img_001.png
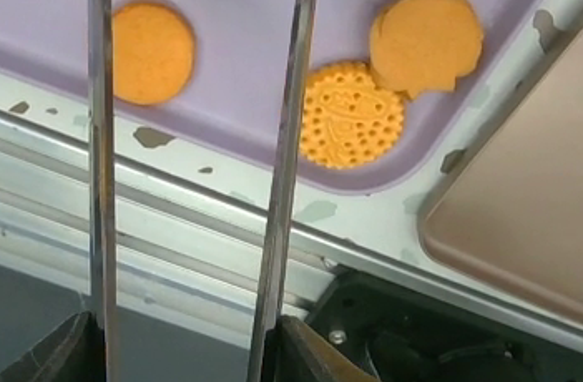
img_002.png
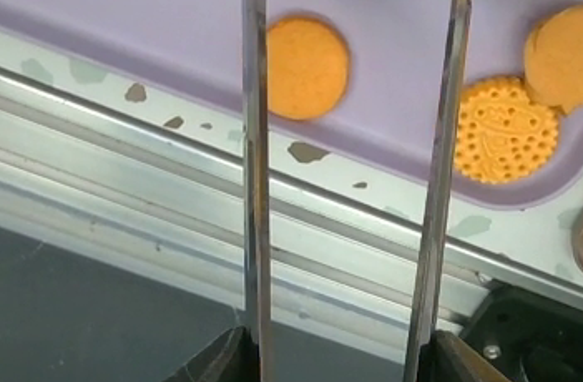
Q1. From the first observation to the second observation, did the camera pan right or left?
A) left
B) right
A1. A)

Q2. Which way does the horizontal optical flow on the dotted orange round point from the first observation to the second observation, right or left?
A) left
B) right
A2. B)

